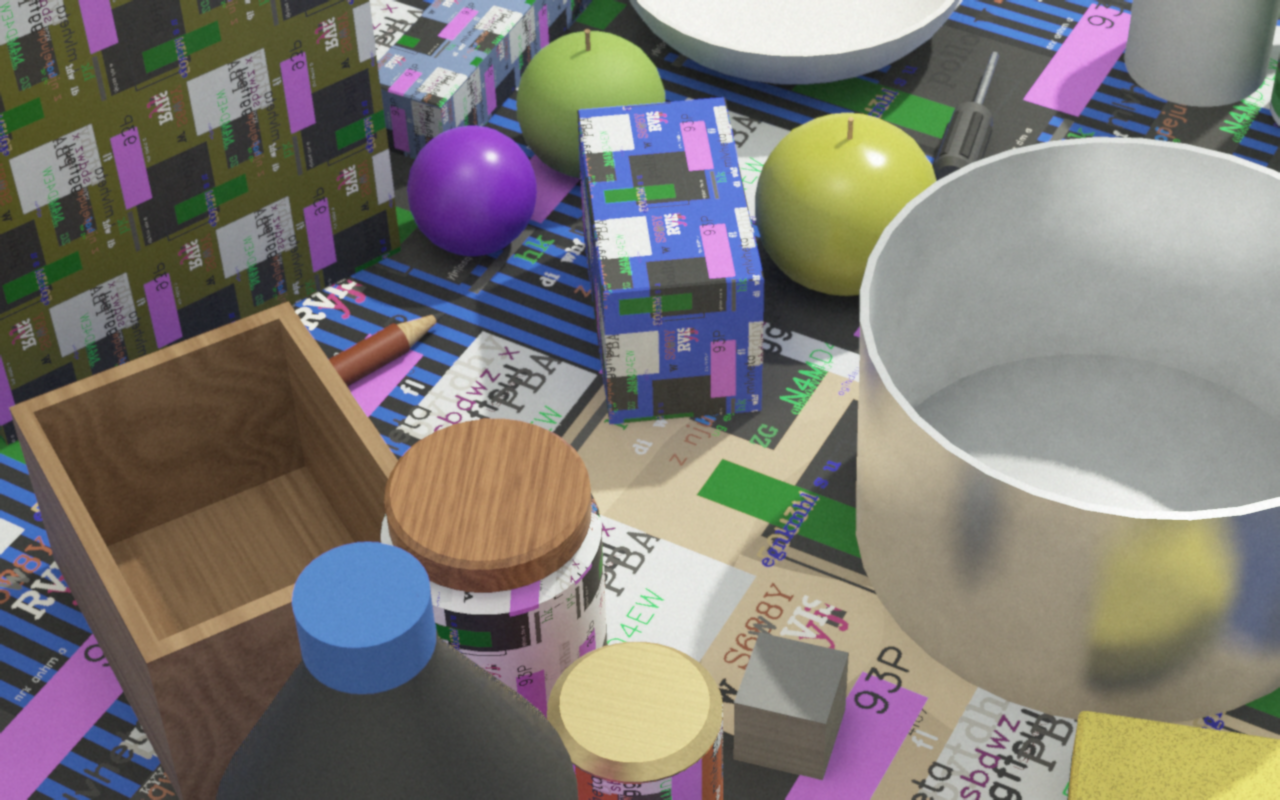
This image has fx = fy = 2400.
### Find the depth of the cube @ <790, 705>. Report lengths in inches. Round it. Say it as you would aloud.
Thirty-three inches

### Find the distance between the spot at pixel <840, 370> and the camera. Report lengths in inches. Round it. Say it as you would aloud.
Forty inches

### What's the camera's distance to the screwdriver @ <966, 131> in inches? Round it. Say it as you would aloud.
Forty-three inches

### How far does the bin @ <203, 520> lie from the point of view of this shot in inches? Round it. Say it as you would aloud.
Thirty-eight inches

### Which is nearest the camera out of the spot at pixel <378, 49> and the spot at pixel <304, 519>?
The spot at pixel <304, 519>

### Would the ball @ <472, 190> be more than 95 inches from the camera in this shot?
No

